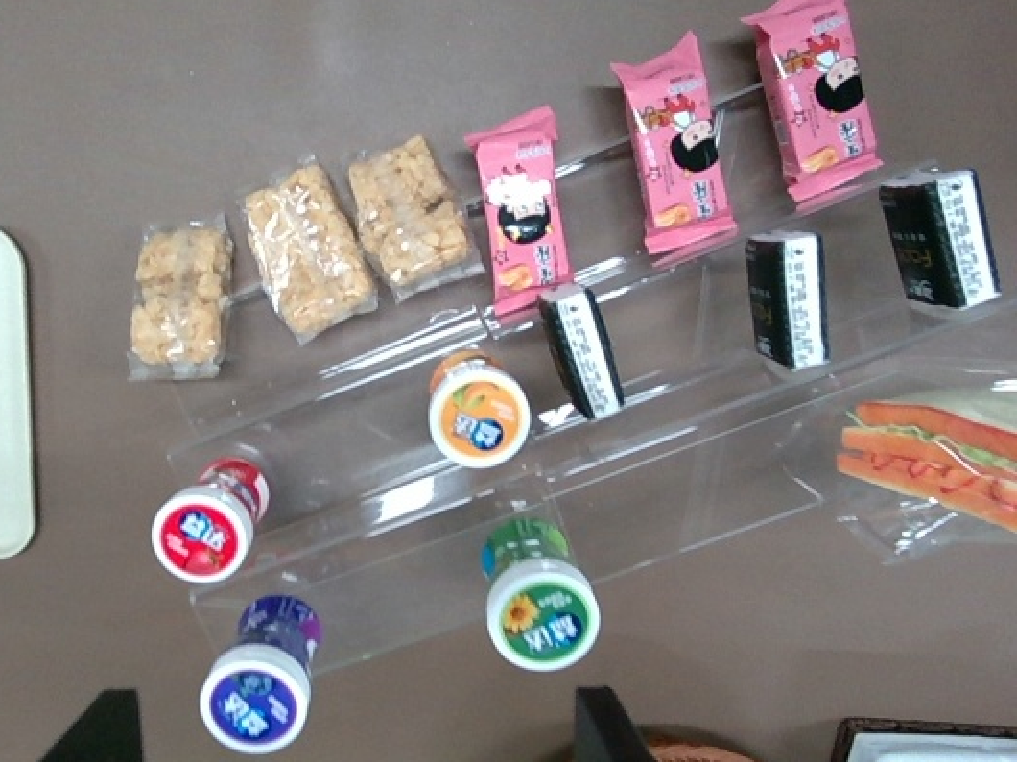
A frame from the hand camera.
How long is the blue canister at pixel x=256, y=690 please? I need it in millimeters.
Looks like 90 millimeters.
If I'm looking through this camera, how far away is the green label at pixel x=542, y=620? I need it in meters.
0.364 meters.
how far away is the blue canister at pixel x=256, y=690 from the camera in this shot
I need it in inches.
Estimated at 14.7 inches.
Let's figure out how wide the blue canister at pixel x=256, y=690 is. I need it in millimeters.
Probably around 49 millimeters.
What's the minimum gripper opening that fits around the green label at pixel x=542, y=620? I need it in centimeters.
Roughly 4.1 centimeters.
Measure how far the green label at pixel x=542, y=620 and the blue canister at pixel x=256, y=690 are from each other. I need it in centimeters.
Best guess: 14.8 centimeters.
